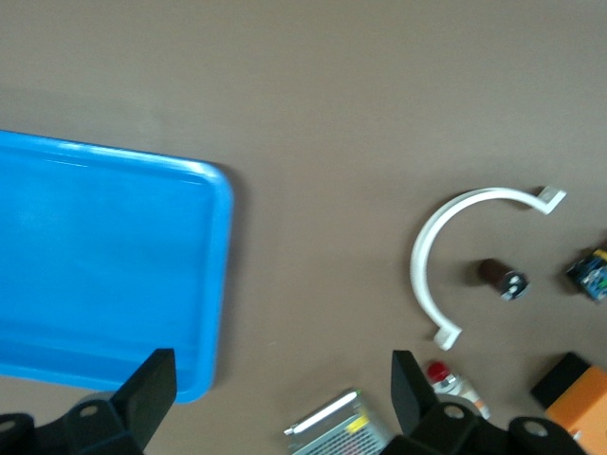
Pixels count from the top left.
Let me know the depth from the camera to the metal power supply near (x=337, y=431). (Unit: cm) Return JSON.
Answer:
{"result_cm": 39.5}
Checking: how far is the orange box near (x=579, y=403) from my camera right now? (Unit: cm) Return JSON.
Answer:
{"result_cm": 37.2}
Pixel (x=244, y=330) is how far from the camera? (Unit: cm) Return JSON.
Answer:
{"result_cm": 41.3}
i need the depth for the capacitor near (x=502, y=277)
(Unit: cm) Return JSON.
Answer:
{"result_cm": 34.9}
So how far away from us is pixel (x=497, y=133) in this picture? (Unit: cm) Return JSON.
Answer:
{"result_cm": 36.7}
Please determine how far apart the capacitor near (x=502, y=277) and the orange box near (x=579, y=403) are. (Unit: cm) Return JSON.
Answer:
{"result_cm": 16.2}
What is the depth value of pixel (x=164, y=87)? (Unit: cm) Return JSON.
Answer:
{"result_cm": 36.4}
